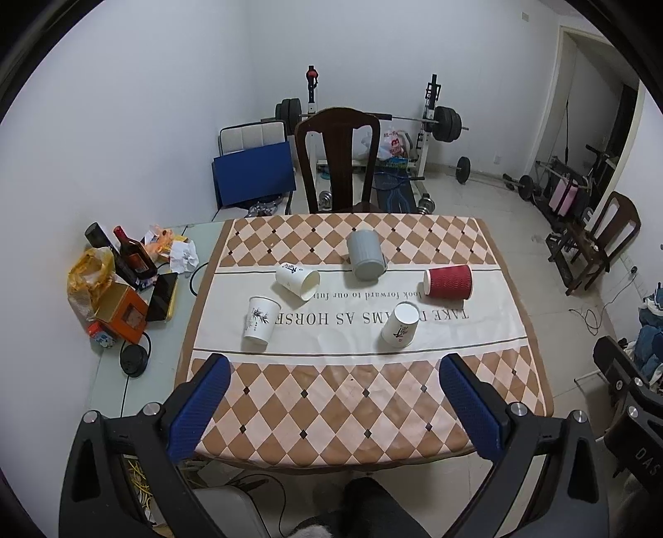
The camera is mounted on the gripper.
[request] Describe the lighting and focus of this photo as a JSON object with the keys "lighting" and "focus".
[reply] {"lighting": "bright and even", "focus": "mostly sharp"}
[request] Which object has the greater depth, the bench rack at (422, 157) or the orange box at (122, 313)?
[reply] I'd go with the bench rack.
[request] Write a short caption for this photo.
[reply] Cups on a diamond-patterned tablecloth
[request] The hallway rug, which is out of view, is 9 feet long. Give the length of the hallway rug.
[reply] 9 feet
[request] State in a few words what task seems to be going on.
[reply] Handling cups on a table
